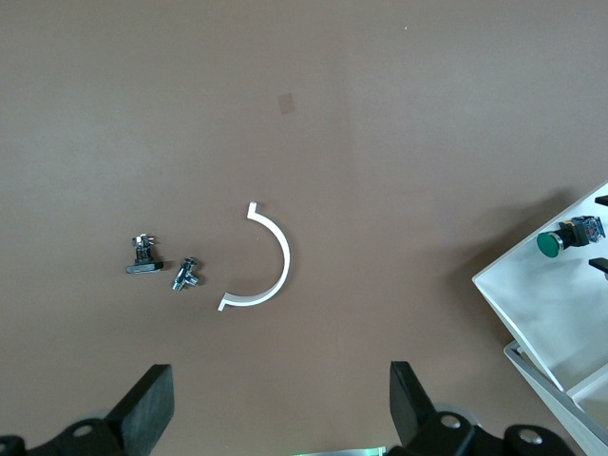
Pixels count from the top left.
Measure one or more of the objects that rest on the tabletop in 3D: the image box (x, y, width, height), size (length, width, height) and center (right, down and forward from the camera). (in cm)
white curved plastic part: [218, 201, 73, 110], [19.2, 9.5, 1.7], [-7.4, 6.3, 62.5] cm

